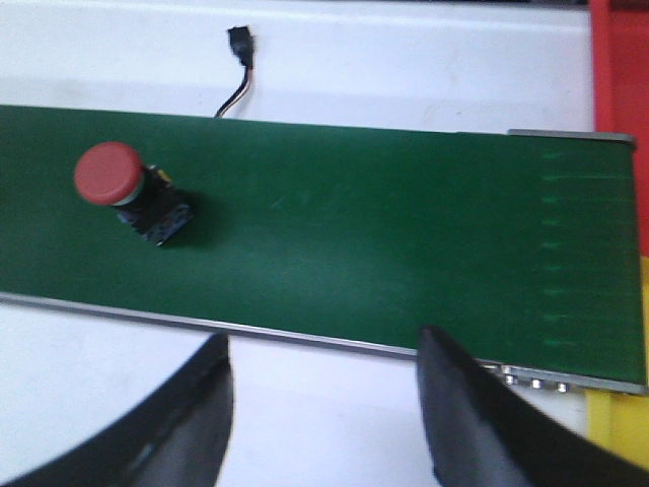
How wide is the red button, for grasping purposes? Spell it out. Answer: Four centimetres.
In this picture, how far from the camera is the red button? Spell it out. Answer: Twenty-eight centimetres.
